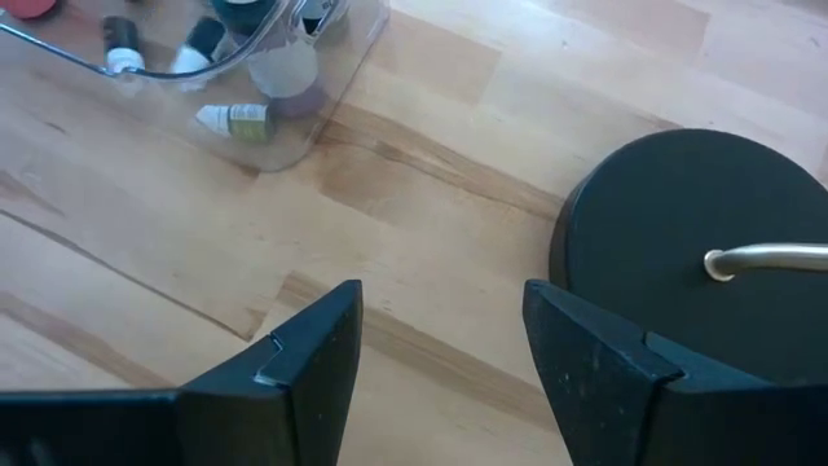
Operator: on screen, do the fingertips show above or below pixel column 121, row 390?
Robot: Above.
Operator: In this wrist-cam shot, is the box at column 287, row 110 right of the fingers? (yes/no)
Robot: no
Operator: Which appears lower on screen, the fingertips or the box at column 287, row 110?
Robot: The fingertips.
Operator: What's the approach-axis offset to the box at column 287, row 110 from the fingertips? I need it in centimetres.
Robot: Approx. 15.0 cm.
